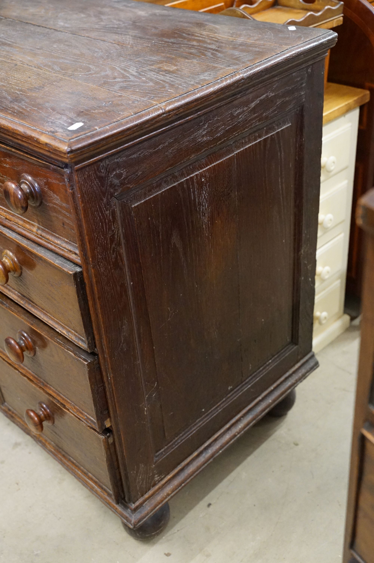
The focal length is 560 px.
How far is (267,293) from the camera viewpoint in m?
1.11

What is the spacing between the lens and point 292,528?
1160 millimetres

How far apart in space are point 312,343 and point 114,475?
64cm

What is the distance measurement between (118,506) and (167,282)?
0.44 m

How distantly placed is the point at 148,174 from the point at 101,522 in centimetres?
81

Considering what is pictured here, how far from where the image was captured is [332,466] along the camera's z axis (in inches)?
50.4

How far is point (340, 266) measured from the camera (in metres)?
1.55

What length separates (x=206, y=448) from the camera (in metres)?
1.11

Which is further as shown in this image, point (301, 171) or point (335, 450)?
point (335, 450)

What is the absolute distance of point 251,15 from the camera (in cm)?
136

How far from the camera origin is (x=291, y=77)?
36.0 inches

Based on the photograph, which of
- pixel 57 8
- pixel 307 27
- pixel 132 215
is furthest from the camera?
pixel 57 8

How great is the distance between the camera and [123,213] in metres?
0.77

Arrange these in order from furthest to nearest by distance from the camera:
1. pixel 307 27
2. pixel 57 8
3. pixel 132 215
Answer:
1. pixel 57 8
2. pixel 307 27
3. pixel 132 215

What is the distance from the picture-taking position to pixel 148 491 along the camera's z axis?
103 cm

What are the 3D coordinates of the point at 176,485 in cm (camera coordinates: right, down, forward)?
(-2, 38, 106)

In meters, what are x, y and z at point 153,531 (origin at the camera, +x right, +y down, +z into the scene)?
(-0.07, 0.50, 1.13)

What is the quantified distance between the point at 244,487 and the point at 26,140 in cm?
91

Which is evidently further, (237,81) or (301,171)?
(301,171)

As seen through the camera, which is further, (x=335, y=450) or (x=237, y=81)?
(x=335, y=450)

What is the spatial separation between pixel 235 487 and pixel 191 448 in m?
0.24

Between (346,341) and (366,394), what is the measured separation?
1.10 metres

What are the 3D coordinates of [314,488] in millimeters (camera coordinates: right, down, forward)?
(281, 458, 1240)
